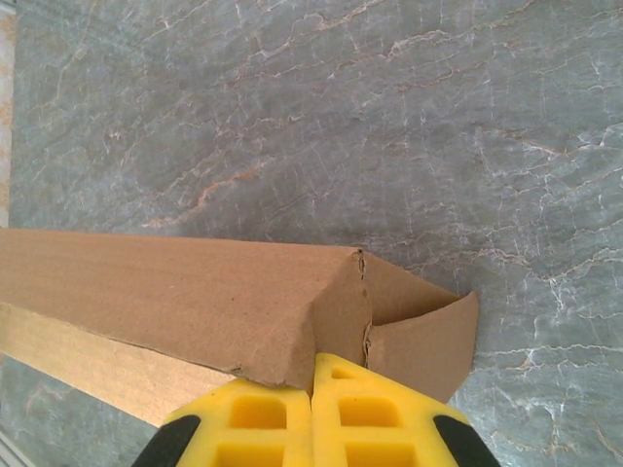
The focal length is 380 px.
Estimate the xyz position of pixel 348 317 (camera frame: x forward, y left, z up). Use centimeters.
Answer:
(10.7, -0.9, -2.5)

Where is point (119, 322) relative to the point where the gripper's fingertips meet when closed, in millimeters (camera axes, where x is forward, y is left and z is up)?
(14, 56, 9)

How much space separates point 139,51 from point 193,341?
433 millimetres

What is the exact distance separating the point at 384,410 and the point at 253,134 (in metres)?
0.294

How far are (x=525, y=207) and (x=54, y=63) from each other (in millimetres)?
610

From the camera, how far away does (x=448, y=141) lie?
0.246m

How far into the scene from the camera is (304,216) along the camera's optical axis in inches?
12.03

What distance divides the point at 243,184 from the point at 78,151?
0.294m

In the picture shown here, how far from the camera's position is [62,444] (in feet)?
1.717

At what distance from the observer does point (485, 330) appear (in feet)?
0.774

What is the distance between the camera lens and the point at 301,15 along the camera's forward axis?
30.5 cm

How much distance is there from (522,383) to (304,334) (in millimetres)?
201

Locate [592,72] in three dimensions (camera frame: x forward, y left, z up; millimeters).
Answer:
(205, -151, 86)

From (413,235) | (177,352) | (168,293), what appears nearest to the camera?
(177,352)

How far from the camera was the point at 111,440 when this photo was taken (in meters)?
0.458

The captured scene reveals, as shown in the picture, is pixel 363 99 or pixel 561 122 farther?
pixel 363 99

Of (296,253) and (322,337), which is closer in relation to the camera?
(322,337)

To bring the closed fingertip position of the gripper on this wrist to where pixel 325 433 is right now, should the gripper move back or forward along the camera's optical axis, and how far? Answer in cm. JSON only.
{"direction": "back", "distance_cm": 3.5}

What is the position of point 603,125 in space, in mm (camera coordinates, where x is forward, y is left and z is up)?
(203, -155, 56)

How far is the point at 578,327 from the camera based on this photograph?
0.210 metres

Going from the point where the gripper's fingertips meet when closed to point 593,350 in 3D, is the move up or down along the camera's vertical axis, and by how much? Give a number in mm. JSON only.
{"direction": "down", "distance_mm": 31}

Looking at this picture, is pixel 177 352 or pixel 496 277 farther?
pixel 496 277

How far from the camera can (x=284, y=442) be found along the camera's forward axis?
0.057m

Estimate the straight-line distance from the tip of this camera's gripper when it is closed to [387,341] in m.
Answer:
0.038

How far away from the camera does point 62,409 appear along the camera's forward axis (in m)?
0.522

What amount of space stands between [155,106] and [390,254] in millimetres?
302

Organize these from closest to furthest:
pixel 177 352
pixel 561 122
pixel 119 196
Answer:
1. pixel 177 352
2. pixel 561 122
3. pixel 119 196
